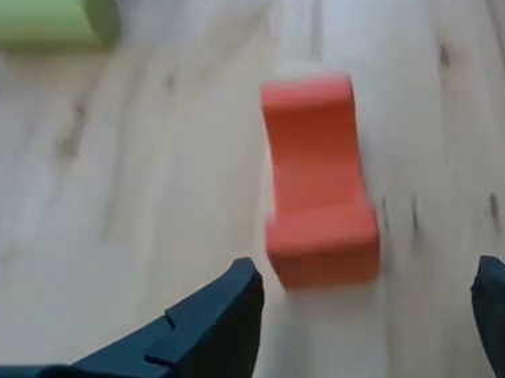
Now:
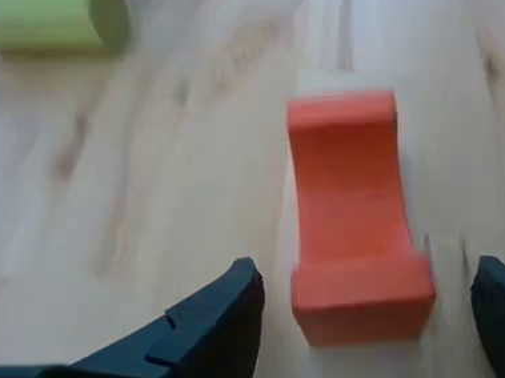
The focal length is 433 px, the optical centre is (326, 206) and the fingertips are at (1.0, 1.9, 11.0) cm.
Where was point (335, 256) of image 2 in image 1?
[301, 208]
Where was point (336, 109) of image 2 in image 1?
[302, 92]
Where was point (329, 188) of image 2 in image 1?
[299, 158]
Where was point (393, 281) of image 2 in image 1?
[349, 227]
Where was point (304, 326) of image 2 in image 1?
[278, 271]
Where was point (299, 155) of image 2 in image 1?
[272, 131]
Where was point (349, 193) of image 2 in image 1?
[315, 162]
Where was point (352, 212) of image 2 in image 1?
[317, 177]
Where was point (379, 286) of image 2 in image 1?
[338, 232]
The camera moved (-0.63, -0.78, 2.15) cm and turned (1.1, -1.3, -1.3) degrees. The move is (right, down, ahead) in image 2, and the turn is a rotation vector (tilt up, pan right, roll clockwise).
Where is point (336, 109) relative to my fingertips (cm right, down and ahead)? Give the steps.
Same point in image 1: (302, 92)
Lens distortion: small
Corrected for the turn = (302, 92) rotated by (-1.1, 1.3, 1.3) degrees = (314, 101)
Disparity in x = 314 - 336 = -22 px
Pixels from centre = 314 - 326 = -12 px
Depth = (focal length × move right - pixels from centre × move ahead) / disparity = (433 × (-0.63) - (-12) × 2.15) / (-22) = (-272.79 - (-25.8)) / (-22) = -246.99 / (-22) = 11.2 cm
Right of the camera = (x - centre x) × depth / focal length = (336 - 326) × 11.2 / 433 = 0.3 cm
Down from the camera = (y - centre y) × depth / focal length = (109 - 206) × 11.2 / 433 = -2.5 cm
Offset = (right, down, depth) - fingertips = (0.3, -2.5, 11.2) - (1.0, 1.9, 11.0) = (-0.7, -4.4, 0.2) cm
Between the fingers? no
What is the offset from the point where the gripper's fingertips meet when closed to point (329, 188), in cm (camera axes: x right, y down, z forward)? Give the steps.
Same point in image 1: (299, 158)
Lens distortion: small
Corrected for the turn = (299, 158) rotated by (-1.1, 1.3, 1.3) degrees = (310, 166)
Disparity in y = 166 - 188 = -22 px
Pixels from centre = 166 - 206 = -40 px
Depth = (focal length × move down - pixels from centre × move ahead) / disparity = (433 × (-0.78) - (-40) × 2.15) / (-22) = (-337.74 - (-86)) / (-22) = -251.74 / (-22) = 11.4 cm
Right of the camera = (x - centre x) × depth / focal length = (329 - 326) × 11.4 / 433 = 0.1 cm
Down from the camera = (y - centre y) × depth / focal length = (188 - 206) × 11.4 / 433 = -0.5 cm
Offset = (right, down, depth) - fingertips = (0.1, -0.5, 11.4) - (1.0, 1.9, 11.0) = (-0.9, -2.4, 0.4) cm
Between the fingers? no
